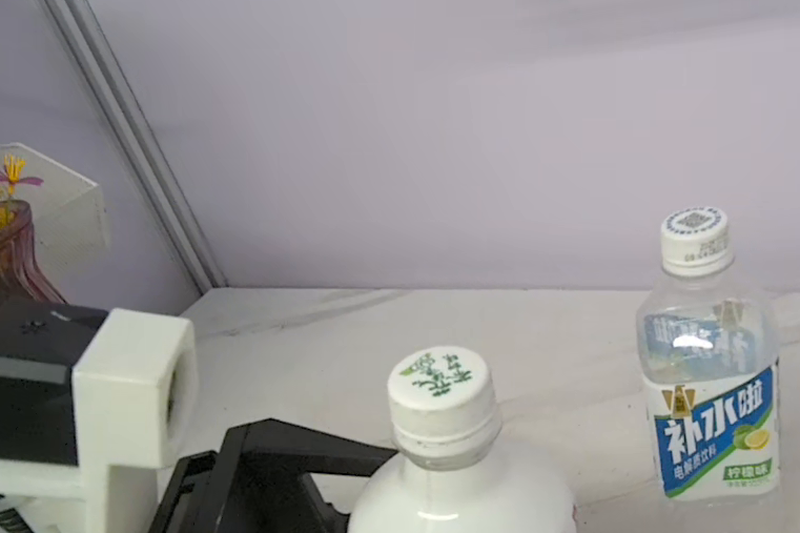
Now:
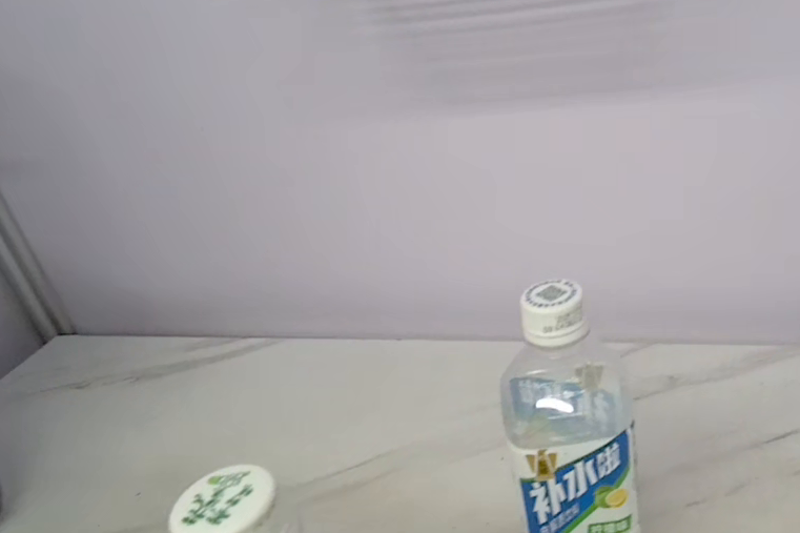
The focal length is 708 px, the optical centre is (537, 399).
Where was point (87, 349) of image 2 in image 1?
[238, 300]
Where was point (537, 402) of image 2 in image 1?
[673, 340]
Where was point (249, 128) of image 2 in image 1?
[385, 80]
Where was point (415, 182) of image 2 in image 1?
[545, 127]
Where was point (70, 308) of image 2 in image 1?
[223, 262]
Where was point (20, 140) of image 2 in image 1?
[181, 102]
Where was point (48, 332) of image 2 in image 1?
[205, 285]
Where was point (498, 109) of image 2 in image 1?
[632, 46]
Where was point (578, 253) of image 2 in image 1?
[712, 197]
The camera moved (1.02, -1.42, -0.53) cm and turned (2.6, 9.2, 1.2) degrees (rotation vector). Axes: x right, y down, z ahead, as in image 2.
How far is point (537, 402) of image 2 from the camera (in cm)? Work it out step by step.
Same point in image 1: (673, 340)
Lens distortion: small
Without the rotation = (673, 340) rotated by (-2.6, -9.2, -1.2) degrees = (557, 371)
Disparity in y = 371 - 402 = -31 px
Pixels from centre = 371 - 399 = -28 px
Depth = (focal length · move down - pixels from centre · move ahead) / disparity = (708 · (-1.42) - (-28) · (-0.53)) / (-31) = (-1005.36 - 14.84) / (-31) = -1020.2 / (-31) = 32.9 cm
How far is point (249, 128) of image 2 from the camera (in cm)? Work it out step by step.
Same point in image 1: (385, 80)
Lens distortion: small, but non-square pixels can throw off triangulation
Estimated depth ≈ 64.6 cm
